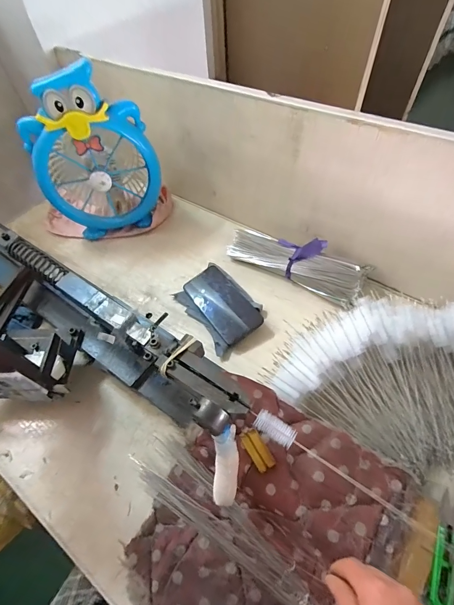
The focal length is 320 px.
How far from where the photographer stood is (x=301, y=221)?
2.016 ft

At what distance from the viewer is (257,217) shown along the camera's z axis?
26.78 inches

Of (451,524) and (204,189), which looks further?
(204,189)

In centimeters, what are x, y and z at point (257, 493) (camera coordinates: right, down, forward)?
(3.7, 22.9, 38.0)

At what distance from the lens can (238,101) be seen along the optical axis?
523mm

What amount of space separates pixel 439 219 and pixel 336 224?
0.15 meters

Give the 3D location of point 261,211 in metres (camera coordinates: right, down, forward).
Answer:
(0.072, -0.191, 0.666)

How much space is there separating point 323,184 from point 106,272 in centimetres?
45.3

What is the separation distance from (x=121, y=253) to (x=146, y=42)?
2.090 ft

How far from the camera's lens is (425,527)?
35.4 cm

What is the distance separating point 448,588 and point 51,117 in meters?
0.81

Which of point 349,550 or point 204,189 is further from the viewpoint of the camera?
point 204,189

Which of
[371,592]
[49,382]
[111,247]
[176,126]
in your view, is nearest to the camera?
[371,592]

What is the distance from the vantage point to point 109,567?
386mm

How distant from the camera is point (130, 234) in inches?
28.27

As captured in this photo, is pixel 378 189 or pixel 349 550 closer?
pixel 349 550

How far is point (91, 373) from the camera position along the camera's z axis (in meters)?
0.54

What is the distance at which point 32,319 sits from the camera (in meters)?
0.61

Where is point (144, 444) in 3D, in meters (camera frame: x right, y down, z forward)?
(-0.122, 0.210, 0.468)

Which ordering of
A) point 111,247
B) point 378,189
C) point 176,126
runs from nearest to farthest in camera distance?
point 378,189 → point 176,126 → point 111,247

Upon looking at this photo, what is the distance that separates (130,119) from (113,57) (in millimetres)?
426

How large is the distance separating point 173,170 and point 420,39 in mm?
1979

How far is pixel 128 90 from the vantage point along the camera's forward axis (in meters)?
0.62
